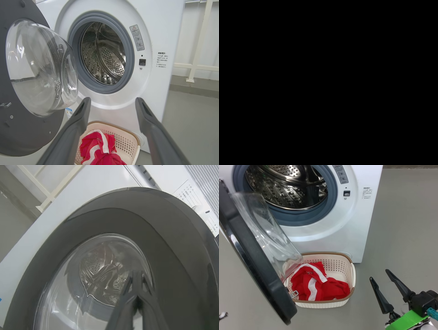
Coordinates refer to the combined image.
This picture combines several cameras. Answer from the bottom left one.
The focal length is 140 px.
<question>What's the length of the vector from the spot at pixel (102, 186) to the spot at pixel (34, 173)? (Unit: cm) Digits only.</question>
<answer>125.7</answer>
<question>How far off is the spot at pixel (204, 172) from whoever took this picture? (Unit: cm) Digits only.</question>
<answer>123.9</answer>
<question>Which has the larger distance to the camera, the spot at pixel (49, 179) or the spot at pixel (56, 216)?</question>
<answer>spot at pixel (49, 179)</answer>
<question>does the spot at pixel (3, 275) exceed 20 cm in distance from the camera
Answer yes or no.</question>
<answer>yes</answer>
